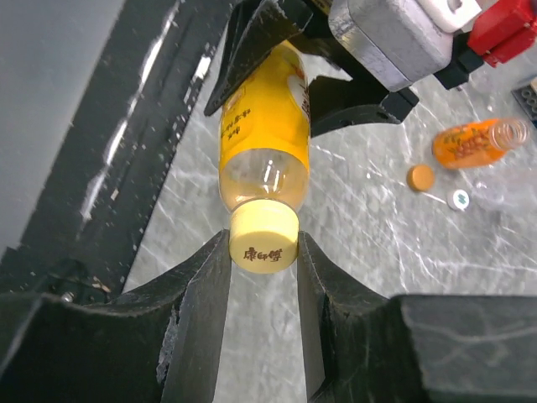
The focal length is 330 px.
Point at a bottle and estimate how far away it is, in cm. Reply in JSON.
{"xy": [263, 170], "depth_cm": 15.4}
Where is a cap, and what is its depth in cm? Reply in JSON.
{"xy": [263, 237], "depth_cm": 13.0}
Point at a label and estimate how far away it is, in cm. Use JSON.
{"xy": [463, 146], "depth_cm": 44.4}
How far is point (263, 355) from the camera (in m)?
0.414
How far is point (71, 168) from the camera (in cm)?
36.7
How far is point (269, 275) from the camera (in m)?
0.422
